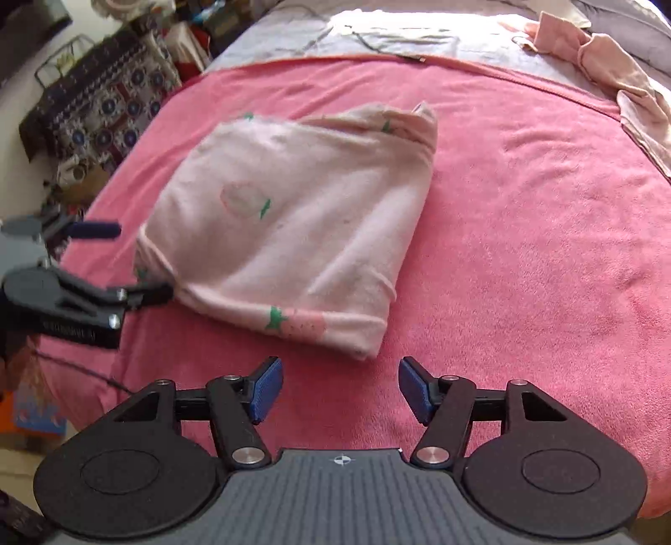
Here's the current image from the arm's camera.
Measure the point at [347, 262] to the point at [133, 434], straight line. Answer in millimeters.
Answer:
155 millimeters
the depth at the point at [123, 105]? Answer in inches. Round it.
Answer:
37 inches
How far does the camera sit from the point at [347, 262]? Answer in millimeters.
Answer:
193 millimeters
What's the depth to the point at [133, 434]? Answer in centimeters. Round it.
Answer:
5 centimeters
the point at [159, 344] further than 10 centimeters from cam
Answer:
yep
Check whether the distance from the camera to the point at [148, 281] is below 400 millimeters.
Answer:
yep
